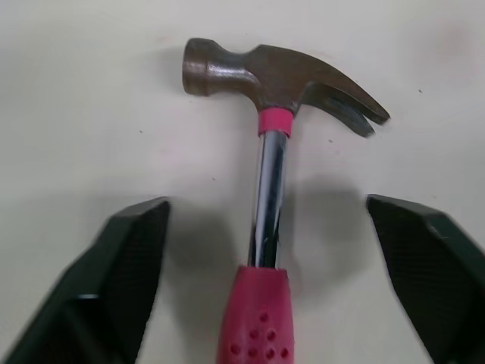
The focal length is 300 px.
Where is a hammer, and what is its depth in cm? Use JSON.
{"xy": [280, 79], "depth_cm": 10.1}
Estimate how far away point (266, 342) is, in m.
0.080
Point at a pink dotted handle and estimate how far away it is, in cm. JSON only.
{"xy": [256, 330], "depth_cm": 8.1}
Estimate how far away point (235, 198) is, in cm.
10.4
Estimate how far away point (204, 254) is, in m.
0.098
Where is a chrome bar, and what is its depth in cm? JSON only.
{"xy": [270, 186], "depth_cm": 9.5}
